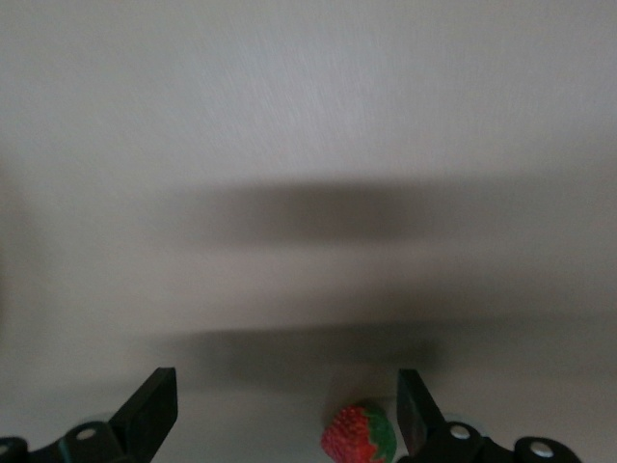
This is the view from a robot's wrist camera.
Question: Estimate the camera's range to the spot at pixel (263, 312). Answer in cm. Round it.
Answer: It's about 19 centimeters away.

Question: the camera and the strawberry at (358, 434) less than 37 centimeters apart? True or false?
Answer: true

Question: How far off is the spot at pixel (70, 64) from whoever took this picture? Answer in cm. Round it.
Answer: Approximately 16 centimeters.

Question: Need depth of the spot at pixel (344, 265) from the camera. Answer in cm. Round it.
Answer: Estimated at 18 centimeters.

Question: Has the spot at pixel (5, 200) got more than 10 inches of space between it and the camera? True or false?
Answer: false

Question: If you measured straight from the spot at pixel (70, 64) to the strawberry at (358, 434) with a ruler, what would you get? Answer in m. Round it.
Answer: Around 0.22 meters.

